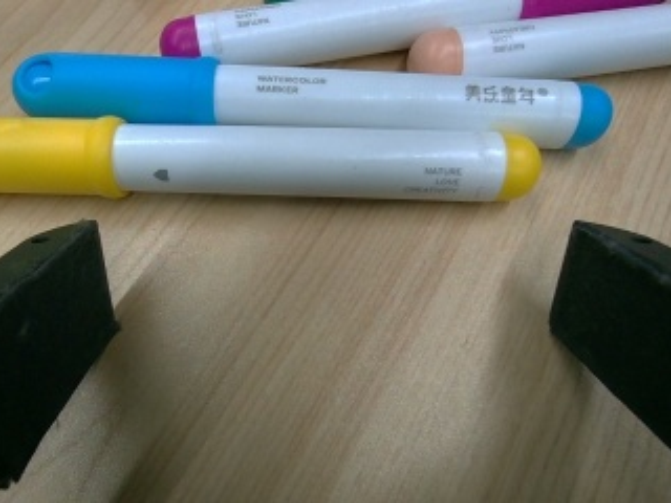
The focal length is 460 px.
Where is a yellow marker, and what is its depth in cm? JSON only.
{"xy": [210, 160], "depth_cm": 9.5}
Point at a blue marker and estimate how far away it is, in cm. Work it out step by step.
Location: (305, 95)
Opposite edges: (13, 81), (611, 117)
Size in pixels = √((611 - 13)² + (117 - 81)²) = 599 px
Actual size ≈ 13.4 cm
Depth = focal length · actual size / size in pixels = 460 · 13.4 / 599 = 10.3 cm
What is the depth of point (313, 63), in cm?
11.6
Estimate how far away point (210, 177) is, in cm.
9.6
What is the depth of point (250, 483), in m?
0.084
